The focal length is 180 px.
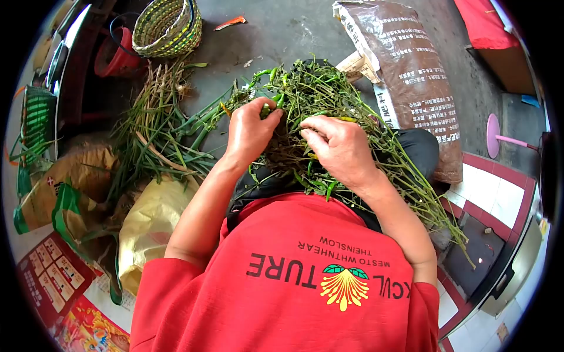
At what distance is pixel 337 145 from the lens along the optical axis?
8.09 inches

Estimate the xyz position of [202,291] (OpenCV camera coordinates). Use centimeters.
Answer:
(-7.4, 10.7, 13.5)

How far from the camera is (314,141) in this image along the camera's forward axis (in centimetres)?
23.5

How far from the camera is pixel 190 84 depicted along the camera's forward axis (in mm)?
677

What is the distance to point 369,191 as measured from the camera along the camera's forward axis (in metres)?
0.210

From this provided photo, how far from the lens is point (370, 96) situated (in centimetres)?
70.9

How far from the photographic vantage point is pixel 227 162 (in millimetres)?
243

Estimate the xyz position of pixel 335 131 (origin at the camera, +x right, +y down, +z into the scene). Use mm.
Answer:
(65, -55, 200)

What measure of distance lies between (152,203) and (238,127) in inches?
22.71

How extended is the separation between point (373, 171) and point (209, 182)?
225 millimetres

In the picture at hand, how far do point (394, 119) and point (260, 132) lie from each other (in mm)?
572

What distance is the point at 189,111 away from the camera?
72.0 centimetres

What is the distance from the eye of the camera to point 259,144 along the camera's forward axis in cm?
25.0

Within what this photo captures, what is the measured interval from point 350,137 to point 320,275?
0.518 feet

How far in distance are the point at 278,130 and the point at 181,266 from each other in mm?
266

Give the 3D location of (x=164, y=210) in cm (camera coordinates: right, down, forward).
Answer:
(-44.0, 12.3, 58.1)

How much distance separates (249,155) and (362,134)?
154 mm

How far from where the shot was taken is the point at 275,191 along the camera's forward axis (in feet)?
1.128
